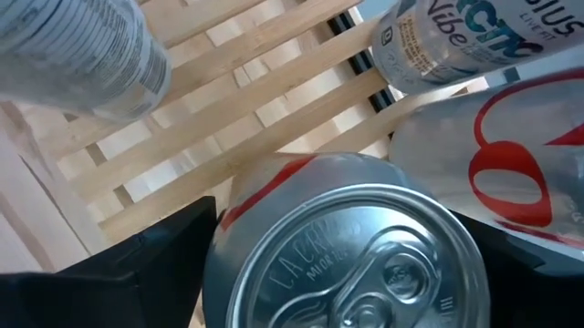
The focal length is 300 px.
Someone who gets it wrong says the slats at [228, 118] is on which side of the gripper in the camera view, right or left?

right

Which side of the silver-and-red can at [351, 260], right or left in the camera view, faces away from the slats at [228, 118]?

right

